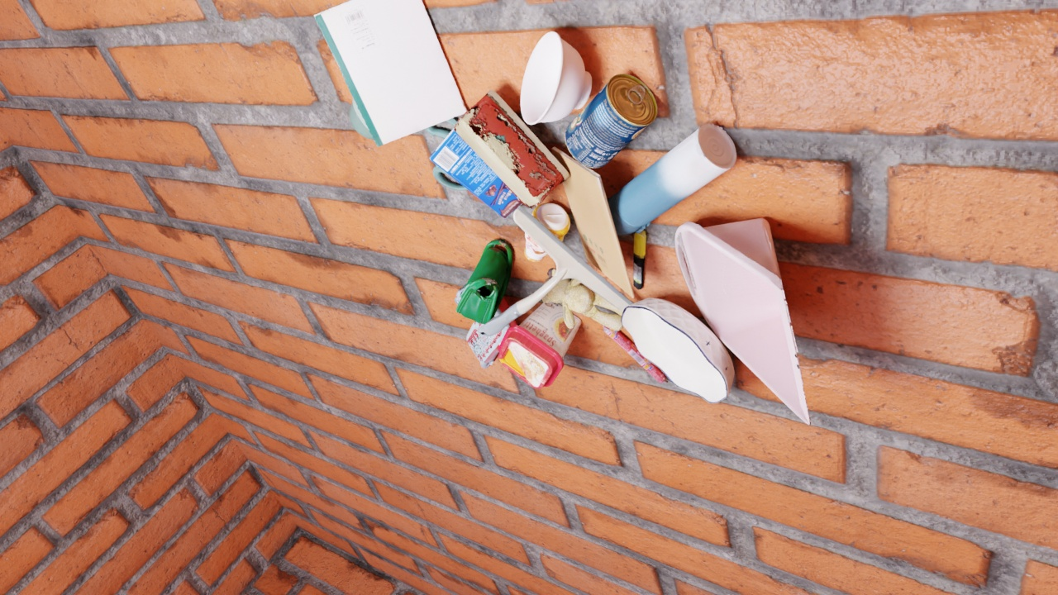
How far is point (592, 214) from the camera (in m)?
1.111
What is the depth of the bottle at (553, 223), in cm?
120.7
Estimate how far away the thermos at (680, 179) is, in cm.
101.6
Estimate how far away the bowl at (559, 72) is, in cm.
98.6
